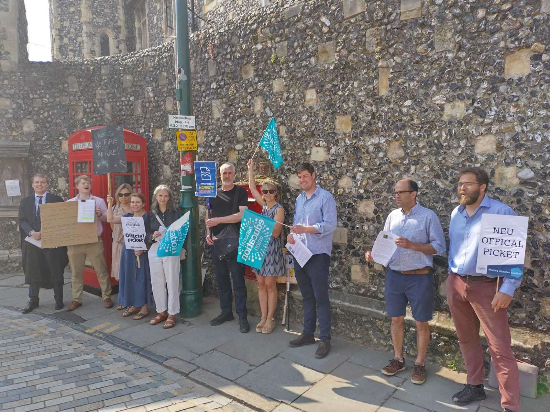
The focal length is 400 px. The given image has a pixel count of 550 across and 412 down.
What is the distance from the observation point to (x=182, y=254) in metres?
5.40

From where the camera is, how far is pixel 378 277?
14.8 ft

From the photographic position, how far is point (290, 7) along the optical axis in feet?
16.7

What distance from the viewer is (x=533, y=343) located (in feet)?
11.2

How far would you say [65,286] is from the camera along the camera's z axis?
718cm

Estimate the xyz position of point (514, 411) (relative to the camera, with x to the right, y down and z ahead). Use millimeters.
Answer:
(1797, 1543, 3002)

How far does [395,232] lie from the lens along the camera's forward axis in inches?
149

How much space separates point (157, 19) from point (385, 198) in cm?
1581

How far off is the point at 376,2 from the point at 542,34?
5.51 feet

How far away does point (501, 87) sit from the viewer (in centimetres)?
358

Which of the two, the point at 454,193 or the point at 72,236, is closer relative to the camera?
the point at 454,193

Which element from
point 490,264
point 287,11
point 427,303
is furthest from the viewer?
point 287,11

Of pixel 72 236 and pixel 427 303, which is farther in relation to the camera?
pixel 72 236

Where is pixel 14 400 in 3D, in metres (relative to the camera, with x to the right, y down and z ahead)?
(-2.32, 1.73, 3.55)

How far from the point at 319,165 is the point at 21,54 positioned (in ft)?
23.8

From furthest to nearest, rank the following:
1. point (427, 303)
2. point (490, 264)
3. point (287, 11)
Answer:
point (287, 11), point (427, 303), point (490, 264)

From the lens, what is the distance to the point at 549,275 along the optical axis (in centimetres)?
340

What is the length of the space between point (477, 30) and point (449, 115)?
0.79 meters

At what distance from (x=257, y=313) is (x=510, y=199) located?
11.1 ft

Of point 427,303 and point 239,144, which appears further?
point 239,144

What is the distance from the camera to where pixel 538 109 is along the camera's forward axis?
3.42m

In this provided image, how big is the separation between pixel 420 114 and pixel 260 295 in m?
2.77

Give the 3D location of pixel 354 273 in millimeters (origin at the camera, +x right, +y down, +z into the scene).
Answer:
(936, 791, 4699)
